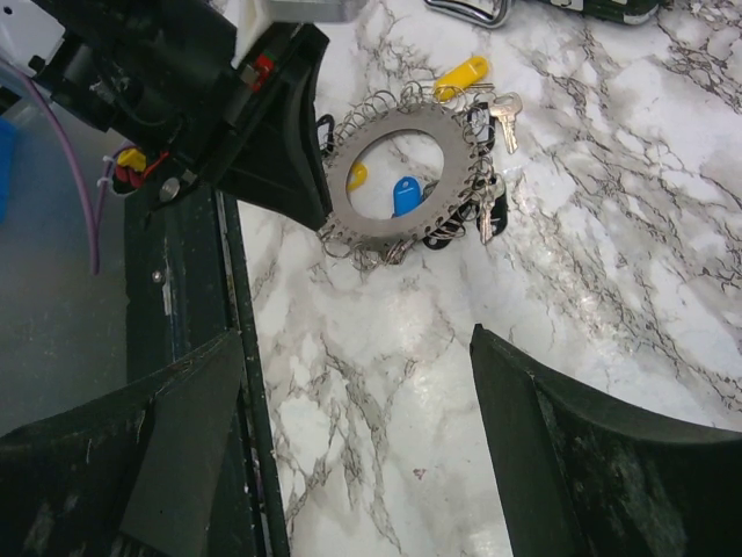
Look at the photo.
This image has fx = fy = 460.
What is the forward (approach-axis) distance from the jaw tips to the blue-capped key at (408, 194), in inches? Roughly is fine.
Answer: 8
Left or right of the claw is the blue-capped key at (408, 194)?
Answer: right
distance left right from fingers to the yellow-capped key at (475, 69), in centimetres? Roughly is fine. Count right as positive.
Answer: +9
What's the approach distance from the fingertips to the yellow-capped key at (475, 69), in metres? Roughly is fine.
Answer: 0.29
